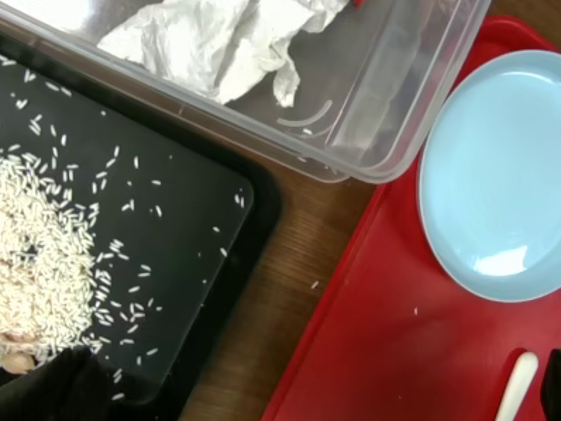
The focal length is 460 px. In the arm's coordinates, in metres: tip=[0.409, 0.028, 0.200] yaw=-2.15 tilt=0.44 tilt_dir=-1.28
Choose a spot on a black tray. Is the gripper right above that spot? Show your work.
Black tray: at (219, 195)
Going straight down, the gripper lands at: (228, 224)
Offset right in the image ≈ -0.007 m
Offset up in the image ≈ 0.019 m
Image right, in the arm's axes = (cos(yaw), sin(yaw)) = (cos(-2.15), sin(-2.15)) = (-0.547, -0.837)
Image up, in the arm's axes = (-sin(yaw), cos(yaw)) = (0.837, -0.547)
Move = offset right × image right + offset up × image up = -0.007 × (-0.547, -0.837) + 0.019 × (0.837, -0.547) = (0.020, -0.005) m
Target = tip + move = (0.409, 0.028) + (0.020, -0.005) = (0.429, 0.023) m
Distance to move = √(0.020² + (-0.005)²) = 0.021 m
Lined up (within 0.02 m)? 0.021 ≥ 0.02, so no
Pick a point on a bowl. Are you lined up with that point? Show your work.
Bowl: at (523, 162)
Going straight down, the gripper lands at: (228, 224)
Offset right in the image ≈ 0.224 m
Offset up in the image ≈ 0.041 m
Image right, in the arm's axes = (cos(yaw), sin(yaw)) = (cos(-2.15), sin(-2.15)) = (-0.547, -0.837)
Image up, in the arm's axes = (-sin(yaw), cos(yaw)) = (0.837, -0.547)
Move = offset right × image right + offset up × image up = 0.224 × (-0.547, -0.837) + 0.041 × (0.837, -0.547) = (-0.088, -0.210) m
Target = tip + move = (0.409, 0.028) + (-0.088, -0.210) = (0.321, -0.182) m
Distance to move = √((-0.088)² + (-0.210)²) = 0.228 m
Lined up (within 0.02 m)? 0.228 ≥ 0.02, so no
